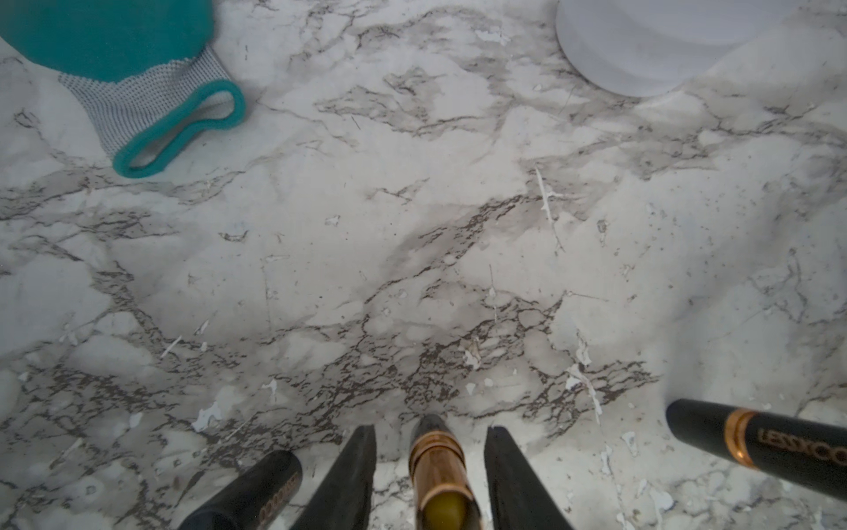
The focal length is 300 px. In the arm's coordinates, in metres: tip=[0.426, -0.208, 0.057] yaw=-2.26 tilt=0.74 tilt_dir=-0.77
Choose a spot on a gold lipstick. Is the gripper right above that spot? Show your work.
Gold lipstick: at (437, 473)
Where the gripper would land: (427, 436)
Gap right in the picture ≈ 0.002 m
Gap up in the picture ≈ -0.005 m
Picture right, in the arm's axes = (cos(yaw), sin(yaw)) = (cos(-2.26), sin(-2.26)) = (-0.636, -0.772)
Picture up, in the arm's axes = (-sin(yaw), cos(yaw)) = (0.772, -0.636)
Move = gap right × picture right + gap up × picture up = 0.002 × (-0.636, -0.772) + (-0.005) × (0.772, -0.636) = (-0.005, 0.002) m
Goal = tip + move = (0.426, -0.208) + (-0.005, 0.002) = (0.421, -0.206) m
Distance to move = √((-0.005)² + 0.002²) = 0.005 m
Lined up (within 0.02 m)? 0.005 < 0.02, so yes
